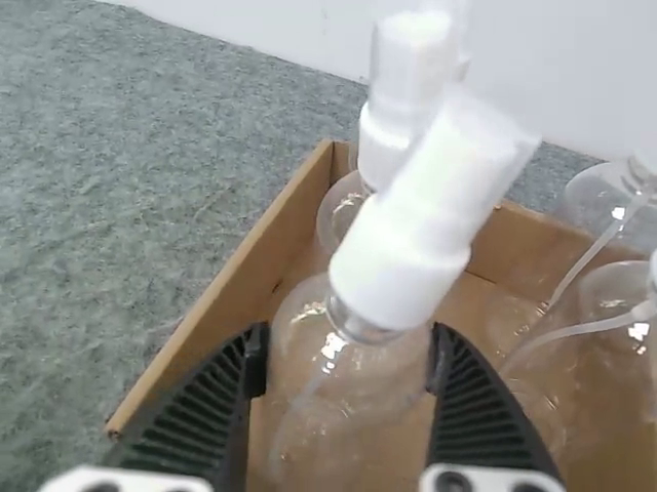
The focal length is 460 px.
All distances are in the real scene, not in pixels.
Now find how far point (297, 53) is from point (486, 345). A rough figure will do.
0.25 m
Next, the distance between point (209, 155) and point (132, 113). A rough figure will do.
0.06 m
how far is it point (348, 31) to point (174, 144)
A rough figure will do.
0.15 m
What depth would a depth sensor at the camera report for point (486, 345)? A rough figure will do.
0.24 m
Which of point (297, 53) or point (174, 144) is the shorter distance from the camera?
point (174, 144)
